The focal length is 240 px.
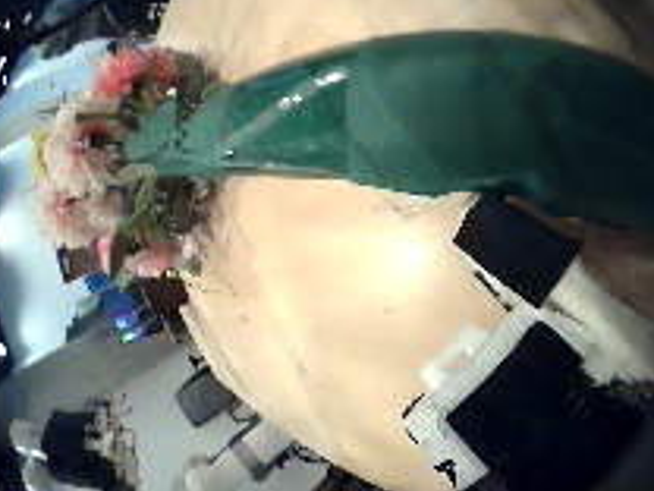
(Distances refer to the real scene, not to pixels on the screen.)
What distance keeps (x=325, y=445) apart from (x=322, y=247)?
30.8cm

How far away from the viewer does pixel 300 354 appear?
202 millimetres

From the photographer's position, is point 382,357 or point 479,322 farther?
point 382,357

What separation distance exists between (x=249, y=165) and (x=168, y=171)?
0.240 feet

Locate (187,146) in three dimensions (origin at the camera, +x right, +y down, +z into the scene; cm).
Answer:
(-5.8, -4.1, 8.7)

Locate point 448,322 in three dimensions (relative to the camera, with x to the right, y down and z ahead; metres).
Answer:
(0.053, 0.034, 0.093)

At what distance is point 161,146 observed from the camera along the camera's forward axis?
9.6 centimetres

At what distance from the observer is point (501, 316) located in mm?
76

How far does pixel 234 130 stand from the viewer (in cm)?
6.6

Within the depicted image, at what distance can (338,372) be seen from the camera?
0.557 feet

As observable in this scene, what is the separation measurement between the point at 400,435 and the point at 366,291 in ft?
0.43

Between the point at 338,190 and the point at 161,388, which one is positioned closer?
the point at 338,190

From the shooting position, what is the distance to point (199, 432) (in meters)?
1.74

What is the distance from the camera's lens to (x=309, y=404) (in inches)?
9.34

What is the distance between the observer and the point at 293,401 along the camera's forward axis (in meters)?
0.27

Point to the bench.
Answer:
(360, 33)

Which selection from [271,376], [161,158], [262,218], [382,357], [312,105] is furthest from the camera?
[271,376]

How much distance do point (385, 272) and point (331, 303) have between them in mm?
50
